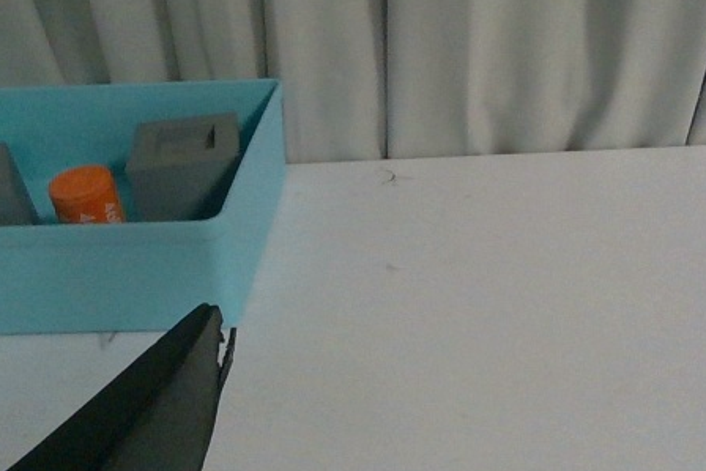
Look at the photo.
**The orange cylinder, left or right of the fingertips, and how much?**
Probably 24.7 cm to the left.

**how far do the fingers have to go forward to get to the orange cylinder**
32.2 cm ahead.

